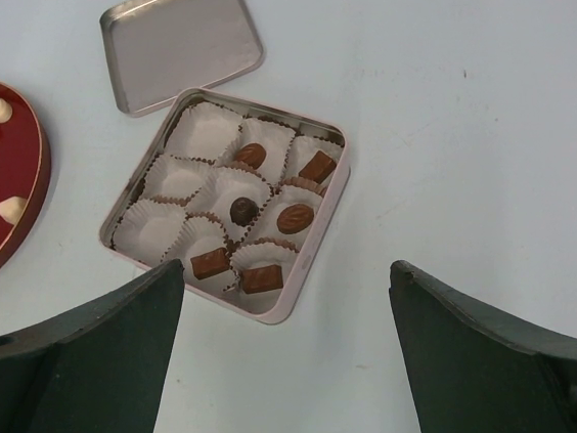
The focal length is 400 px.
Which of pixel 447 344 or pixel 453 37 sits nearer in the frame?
pixel 447 344

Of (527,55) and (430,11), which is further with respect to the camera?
(430,11)

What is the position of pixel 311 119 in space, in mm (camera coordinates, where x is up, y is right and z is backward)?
(90, 21, -374)

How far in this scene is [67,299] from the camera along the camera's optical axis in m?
0.399

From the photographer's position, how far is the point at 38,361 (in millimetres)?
64

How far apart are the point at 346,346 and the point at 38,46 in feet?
1.835

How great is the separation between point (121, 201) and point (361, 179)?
0.751 ft

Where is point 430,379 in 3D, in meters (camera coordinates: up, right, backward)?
(-0.044, 0.038, -0.106)

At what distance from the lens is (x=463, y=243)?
354 mm

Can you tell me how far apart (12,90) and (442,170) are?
506 mm

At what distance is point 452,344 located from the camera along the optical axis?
92mm

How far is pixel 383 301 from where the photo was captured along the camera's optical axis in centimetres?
34.8

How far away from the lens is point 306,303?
14.09 inches

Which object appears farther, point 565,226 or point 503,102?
point 503,102

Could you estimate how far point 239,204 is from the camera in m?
0.380

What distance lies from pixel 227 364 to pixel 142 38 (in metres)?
0.419

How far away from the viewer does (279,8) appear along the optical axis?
0.492 m

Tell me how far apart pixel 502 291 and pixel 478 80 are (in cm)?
21.7

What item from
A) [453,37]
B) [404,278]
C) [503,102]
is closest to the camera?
[404,278]

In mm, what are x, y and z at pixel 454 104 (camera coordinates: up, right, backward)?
(113, 168, -404)

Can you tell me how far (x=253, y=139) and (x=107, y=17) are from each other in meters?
0.303

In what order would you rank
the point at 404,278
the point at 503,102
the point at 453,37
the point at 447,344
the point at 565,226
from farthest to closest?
1. the point at 453,37
2. the point at 503,102
3. the point at 565,226
4. the point at 404,278
5. the point at 447,344

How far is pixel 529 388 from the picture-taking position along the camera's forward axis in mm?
63
